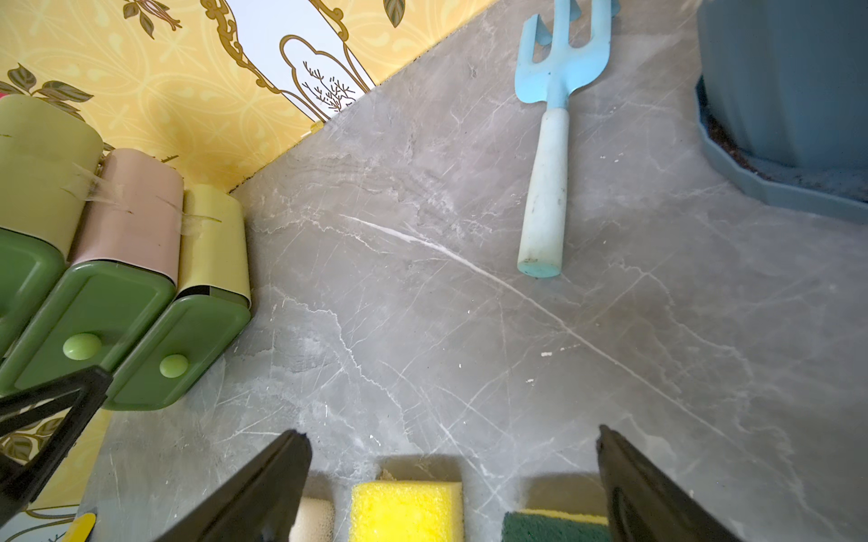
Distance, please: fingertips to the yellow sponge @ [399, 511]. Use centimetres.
Distance is 11.8 cm.
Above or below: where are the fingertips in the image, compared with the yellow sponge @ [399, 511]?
The fingertips appear above the yellow sponge @ [399, 511] in the image.
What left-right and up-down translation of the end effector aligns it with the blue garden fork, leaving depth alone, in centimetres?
That's 7.0 cm to the right and 10.4 cm up.
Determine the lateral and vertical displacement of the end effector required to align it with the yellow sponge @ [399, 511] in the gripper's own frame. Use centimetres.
The in-plane displacement from the gripper axis to the yellow sponge @ [399, 511] amounts to 2.7 cm to the left and 10.8 cm down.
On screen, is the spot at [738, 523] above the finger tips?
No.
